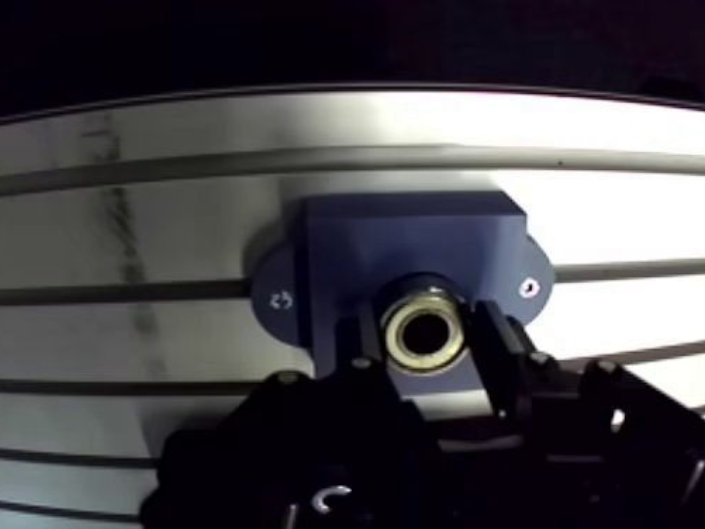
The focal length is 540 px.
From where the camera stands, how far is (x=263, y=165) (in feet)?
0.628

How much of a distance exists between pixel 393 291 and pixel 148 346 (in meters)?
0.109

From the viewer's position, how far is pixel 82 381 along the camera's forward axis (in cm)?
22.9

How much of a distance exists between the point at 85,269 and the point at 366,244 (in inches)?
4.45

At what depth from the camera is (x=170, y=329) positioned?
0.213m

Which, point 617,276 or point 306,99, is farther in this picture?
point 617,276

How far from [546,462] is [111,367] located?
0.190m

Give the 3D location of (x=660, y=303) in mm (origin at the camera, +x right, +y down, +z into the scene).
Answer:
(149, 18, 230)

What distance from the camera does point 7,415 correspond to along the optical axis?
0.229 m

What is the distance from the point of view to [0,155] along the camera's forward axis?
17.2 centimetres

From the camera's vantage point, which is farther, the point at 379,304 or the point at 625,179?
the point at 625,179

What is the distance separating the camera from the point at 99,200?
0.185 m

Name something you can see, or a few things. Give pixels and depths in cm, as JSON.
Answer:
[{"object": "blue housing", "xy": [359, 246], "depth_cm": 17.6}, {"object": "bearing", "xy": [424, 324], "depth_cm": 18.2}]

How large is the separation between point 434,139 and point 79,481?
25.1 cm

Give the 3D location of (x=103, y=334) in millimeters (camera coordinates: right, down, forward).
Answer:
(-105, 30, 211)

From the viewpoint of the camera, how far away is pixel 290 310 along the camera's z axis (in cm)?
20.1

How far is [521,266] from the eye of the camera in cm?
20.4

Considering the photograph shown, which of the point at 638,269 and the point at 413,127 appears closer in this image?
the point at 413,127
